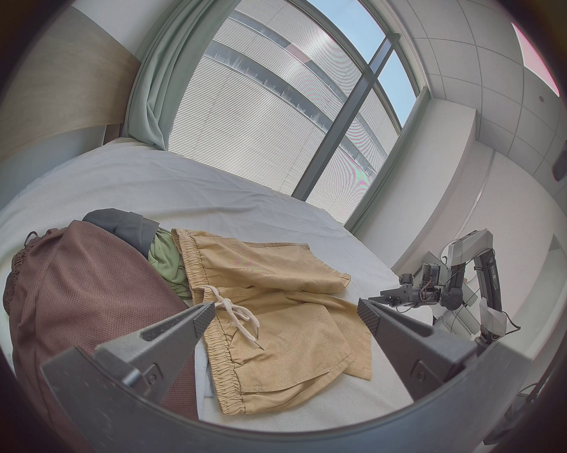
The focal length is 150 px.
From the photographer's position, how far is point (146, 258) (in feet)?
0.609

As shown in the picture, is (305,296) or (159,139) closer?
(305,296)

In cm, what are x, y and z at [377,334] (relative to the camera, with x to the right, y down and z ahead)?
(5.2, 6.0, 6.5)

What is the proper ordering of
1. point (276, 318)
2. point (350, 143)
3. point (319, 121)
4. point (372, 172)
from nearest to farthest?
point (276, 318) < point (319, 121) < point (350, 143) < point (372, 172)

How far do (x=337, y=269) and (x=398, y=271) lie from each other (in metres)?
2.260

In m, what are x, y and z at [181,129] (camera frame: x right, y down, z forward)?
(-0.695, -0.661, 0.811)

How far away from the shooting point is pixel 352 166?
5.501 feet

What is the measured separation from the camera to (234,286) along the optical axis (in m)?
0.246

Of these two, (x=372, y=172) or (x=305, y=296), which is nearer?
(x=305, y=296)

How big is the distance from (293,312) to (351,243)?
0.923 meters

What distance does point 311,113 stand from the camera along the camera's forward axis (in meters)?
1.205

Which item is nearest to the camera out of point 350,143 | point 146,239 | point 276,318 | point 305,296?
point 146,239

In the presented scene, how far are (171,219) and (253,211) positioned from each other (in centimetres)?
35.9

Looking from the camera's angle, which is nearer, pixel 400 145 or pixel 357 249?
pixel 357 249

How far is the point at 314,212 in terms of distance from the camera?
133.6 centimetres

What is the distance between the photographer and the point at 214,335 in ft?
0.567

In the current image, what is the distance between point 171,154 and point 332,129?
1434 millimetres

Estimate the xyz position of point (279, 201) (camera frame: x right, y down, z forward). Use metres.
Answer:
(-0.024, -0.170, 1.029)

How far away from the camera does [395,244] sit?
1736 millimetres

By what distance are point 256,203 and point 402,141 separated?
2.263m

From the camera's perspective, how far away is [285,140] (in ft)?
4.127

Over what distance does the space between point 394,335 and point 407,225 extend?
7.309 ft

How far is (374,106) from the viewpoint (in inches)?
53.08
